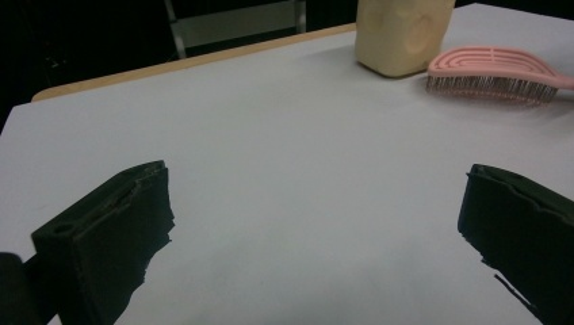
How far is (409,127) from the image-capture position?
266 millimetres

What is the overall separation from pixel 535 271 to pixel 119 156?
0.887 ft

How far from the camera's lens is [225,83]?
353mm

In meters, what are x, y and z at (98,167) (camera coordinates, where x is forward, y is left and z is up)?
(0.238, 0.154, -0.004)

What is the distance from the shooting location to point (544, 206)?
6.4 centimetres

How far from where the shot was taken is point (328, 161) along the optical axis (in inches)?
9.19

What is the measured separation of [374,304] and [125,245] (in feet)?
0.412

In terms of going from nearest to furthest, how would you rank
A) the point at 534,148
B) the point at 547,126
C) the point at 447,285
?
1. the point at 447,285
2. the point at 534,148
3. the point at 547,126

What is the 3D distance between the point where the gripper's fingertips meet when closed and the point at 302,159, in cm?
12.6

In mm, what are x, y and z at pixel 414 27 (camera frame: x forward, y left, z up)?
(303, -135, 140)

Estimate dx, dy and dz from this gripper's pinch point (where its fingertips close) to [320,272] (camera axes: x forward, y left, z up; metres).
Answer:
(0.048, -0.008, -0.054)

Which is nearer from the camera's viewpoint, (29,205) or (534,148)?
(29,205)

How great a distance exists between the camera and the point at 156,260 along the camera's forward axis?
0.170m

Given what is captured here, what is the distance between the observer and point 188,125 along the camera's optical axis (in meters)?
0.282

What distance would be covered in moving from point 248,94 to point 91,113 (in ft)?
0.551

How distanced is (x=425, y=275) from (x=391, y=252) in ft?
0.067

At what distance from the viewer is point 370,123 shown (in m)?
0.274

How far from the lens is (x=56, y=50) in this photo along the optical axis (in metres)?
1.364

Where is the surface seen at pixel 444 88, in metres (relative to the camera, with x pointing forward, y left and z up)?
(0.320, -0.175, 0.081)

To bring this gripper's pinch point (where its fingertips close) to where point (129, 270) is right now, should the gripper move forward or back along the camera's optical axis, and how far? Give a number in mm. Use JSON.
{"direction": "back", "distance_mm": 44}

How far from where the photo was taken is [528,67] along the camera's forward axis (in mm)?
291

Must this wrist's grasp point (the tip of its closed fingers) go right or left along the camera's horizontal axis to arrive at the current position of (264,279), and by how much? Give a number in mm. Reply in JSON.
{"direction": "left", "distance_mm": 22}

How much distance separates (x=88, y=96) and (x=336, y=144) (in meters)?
0.292

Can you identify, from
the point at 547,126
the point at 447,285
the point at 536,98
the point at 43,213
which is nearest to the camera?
the point at 447,285

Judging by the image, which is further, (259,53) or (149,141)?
(259,53)

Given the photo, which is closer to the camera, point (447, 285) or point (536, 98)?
point (447, 285)

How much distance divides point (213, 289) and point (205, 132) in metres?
0.156
